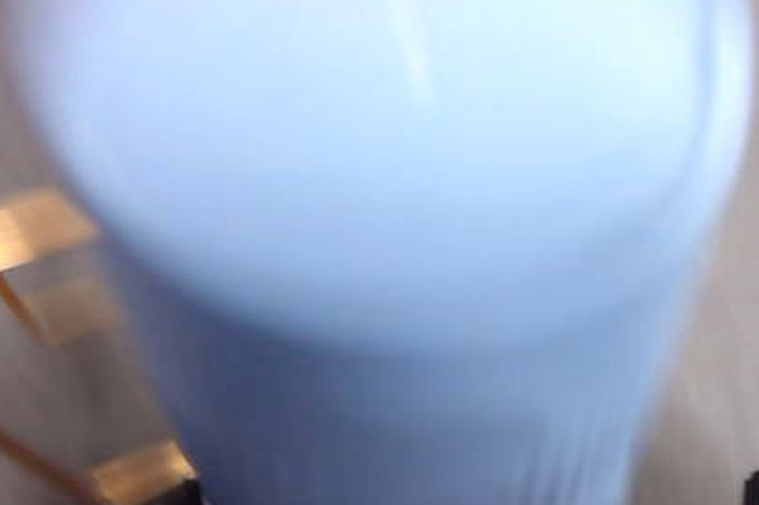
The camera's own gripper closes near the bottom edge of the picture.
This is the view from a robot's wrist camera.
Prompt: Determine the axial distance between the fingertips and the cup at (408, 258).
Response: about 0.096 metres

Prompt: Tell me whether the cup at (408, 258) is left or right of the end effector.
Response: left

